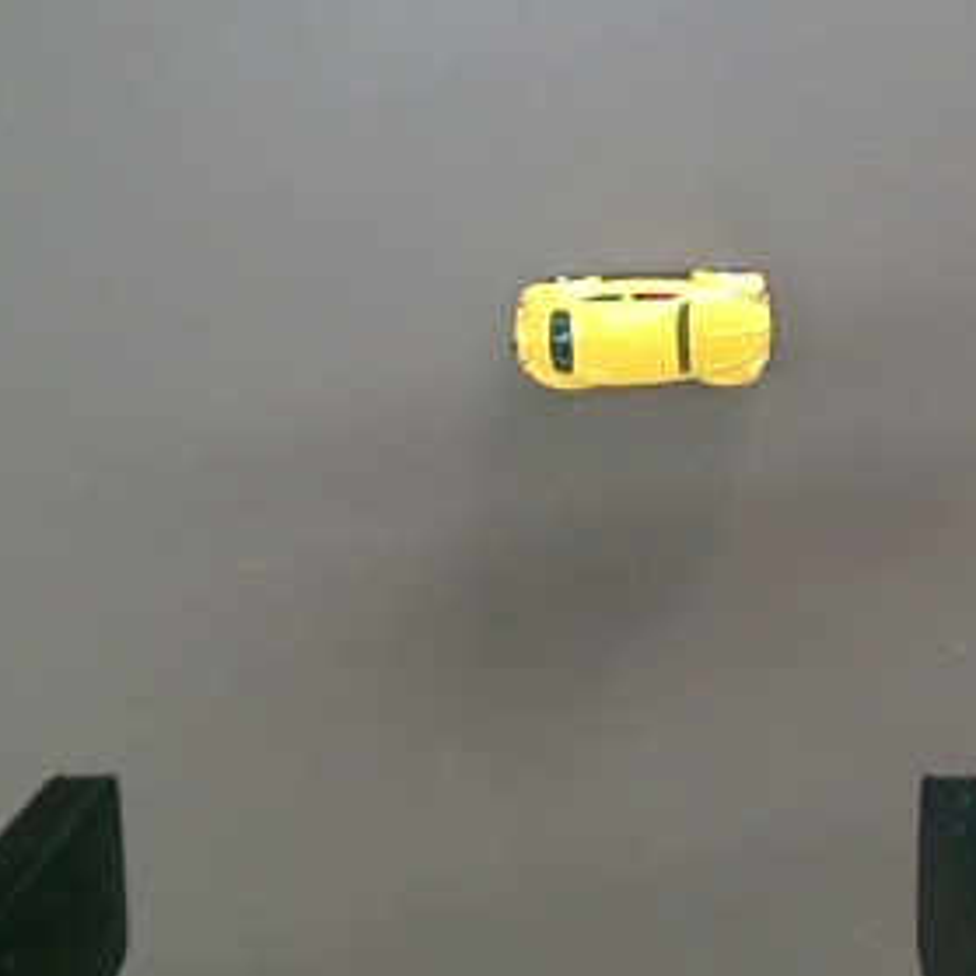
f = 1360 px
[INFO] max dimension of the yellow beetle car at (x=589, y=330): 10 centimeters
